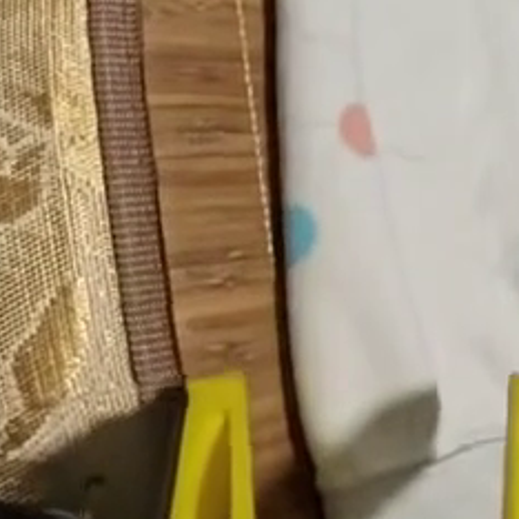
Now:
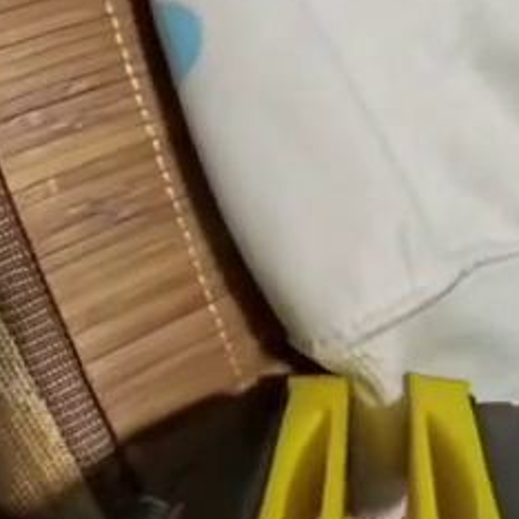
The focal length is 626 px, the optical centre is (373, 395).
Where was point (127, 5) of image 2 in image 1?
[270, 201]
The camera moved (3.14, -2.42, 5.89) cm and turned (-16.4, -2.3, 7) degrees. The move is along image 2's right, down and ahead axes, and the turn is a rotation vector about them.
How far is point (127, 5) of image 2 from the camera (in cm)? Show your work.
Same point in image 1: (270, 201)
Lens distortion: too large to triangulate
Depth by eye ≈ 16.5 cm
